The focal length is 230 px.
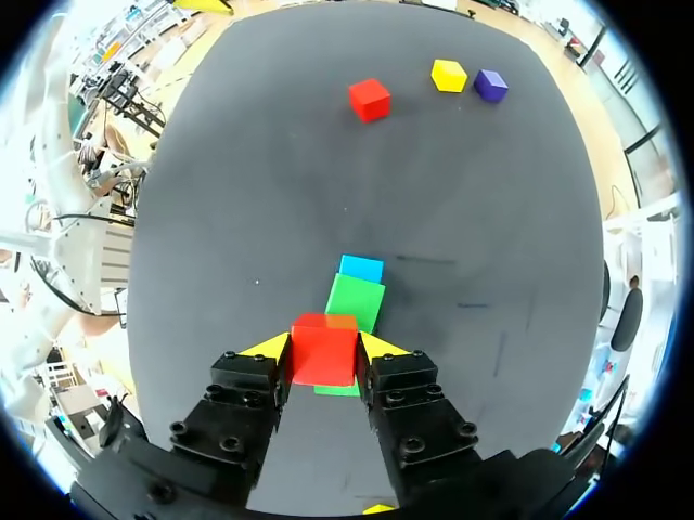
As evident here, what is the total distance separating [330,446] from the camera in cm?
17.3

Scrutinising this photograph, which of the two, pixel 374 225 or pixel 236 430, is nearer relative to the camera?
pixel 236 430

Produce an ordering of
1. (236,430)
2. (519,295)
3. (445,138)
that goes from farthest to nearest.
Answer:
(445,138) > (519,295) > (236,430)

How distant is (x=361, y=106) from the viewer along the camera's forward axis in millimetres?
181

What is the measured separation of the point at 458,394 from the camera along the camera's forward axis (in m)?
0.162

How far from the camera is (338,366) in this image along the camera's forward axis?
0.096 m

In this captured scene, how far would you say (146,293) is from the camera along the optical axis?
0.220m

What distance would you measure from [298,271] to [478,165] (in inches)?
7.98

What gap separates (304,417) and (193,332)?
146mm

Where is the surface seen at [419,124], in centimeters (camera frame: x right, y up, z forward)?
(8.8, 13.1, 19.4)

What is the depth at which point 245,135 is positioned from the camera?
21.9cm

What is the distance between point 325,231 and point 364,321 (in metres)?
0.093

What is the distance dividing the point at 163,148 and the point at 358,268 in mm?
321

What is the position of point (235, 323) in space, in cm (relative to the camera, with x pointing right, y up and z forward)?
(-9.2, -6.8, 19.9)

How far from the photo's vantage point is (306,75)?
0.721 feet

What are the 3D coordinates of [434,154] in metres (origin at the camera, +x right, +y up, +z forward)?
(0.098, 0.094, 0.189)

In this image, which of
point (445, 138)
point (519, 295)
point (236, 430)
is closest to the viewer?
point (236, 430)

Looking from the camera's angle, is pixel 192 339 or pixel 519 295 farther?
pixel 192 339

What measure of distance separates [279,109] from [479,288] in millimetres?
275

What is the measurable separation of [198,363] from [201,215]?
16.4 cm

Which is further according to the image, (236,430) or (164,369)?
(164,369)

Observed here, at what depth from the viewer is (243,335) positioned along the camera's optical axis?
19.7cm

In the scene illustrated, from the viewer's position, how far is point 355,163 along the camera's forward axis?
0.651ft
